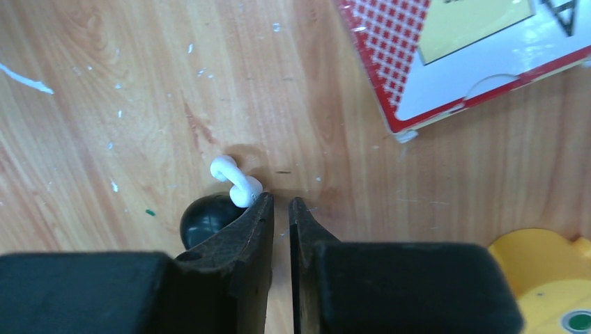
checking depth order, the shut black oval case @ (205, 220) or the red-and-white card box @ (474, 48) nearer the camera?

red-and-white card box

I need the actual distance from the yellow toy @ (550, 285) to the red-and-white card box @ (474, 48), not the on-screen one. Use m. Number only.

0.088

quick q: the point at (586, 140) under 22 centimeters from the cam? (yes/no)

yes

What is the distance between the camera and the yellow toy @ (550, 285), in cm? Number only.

10.6

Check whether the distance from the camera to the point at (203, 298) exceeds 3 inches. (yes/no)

no

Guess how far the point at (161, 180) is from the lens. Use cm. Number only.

16.3

